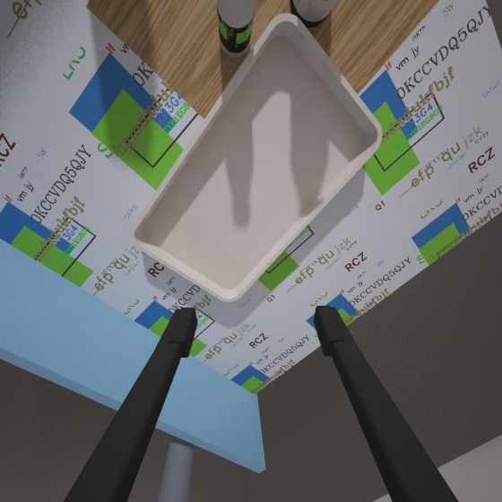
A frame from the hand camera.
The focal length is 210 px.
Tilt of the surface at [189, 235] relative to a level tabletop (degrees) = 0
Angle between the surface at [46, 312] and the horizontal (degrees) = 90
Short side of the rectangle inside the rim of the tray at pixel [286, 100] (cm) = 22.2
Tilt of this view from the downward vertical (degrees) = 23
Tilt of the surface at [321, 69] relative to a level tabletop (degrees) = 89
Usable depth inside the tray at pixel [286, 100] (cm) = 3.4
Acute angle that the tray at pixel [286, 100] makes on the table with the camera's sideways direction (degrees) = 50
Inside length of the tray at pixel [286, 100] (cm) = 39.6
